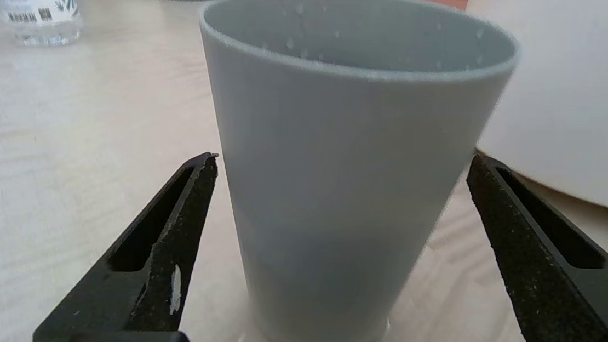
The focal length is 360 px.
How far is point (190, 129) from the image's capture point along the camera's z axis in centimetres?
29.5

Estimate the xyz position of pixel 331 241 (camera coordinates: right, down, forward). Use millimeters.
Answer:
(8, 20, 99)

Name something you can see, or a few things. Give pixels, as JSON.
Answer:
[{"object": "cup", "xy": [352, 169]}]

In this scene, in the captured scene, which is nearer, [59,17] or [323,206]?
[323,206]

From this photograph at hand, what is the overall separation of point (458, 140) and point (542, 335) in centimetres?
5.0

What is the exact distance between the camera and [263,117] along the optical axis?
0.273 feet

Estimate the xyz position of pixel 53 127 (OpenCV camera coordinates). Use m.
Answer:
(-0.199, -0.035, 0.284)

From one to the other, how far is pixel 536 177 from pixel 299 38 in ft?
0.581

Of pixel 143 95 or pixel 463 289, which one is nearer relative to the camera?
pixel 463 289

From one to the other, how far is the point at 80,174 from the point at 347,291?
21.1cm

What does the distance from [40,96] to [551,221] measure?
0.390 meters

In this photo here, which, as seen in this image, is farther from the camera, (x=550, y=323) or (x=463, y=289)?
(x=463, y=289)

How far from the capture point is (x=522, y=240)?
0.300 ft

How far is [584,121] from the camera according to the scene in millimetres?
189

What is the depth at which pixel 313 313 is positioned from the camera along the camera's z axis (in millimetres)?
123

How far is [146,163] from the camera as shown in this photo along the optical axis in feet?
0.833

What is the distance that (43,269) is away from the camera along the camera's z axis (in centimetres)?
17.4

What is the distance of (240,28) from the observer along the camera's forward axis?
11.7cm
